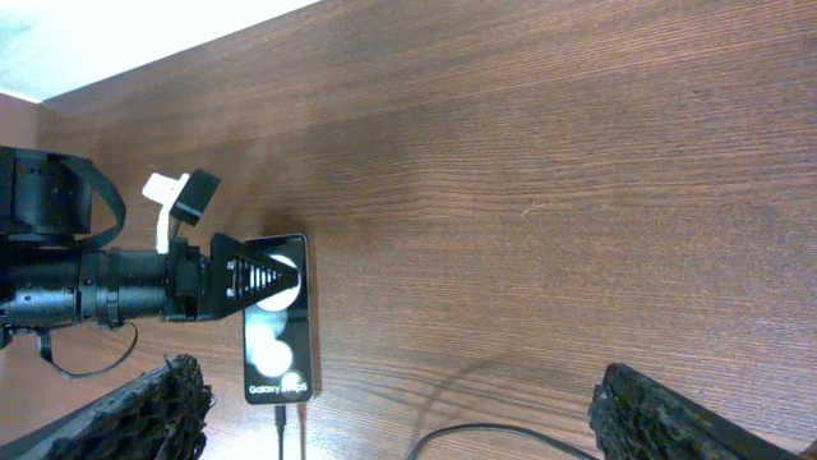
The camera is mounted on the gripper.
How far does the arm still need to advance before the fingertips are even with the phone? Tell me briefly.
Still 0.275 m.
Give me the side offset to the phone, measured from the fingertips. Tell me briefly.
Estimate: 0.134 m to the left.
